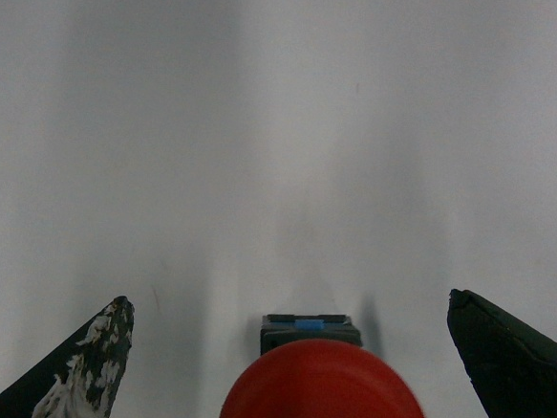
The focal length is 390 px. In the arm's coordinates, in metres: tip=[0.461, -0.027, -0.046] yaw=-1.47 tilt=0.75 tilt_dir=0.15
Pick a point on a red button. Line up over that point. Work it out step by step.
Red button: pixel (323, 389)
Going straight down, the gripper lands at: (291, 308)
Offset right in the picture: about 0.005 m
Offset up in the picture: about -0.016 m
Picture right, in the arm's axes = (cos(yaw), sin(yaw)) = (cos(-1.47), sin(-1.47)) = (0.101, -0.995)
Picture up, in the arm's axes = (-sin(yaw), cos(yaw)) = (0.995, 0.101)
Move = offset right * picture right + offset up * picture up = 0.005 * (0.101, -0.995) + (-0.016) * (0.995, 0.101) = (-0.015, -0.007) m
New position = tip + move = (0.461, -0.027) + (-0.015, -0.007) = (0.446, -0.034) m
Distance to move = sqrt((-0.015)^2 + (-0.007)^2) = 0.017 m
Lined up already (within 0.02 m)? 0.017 < 0.02, so yes
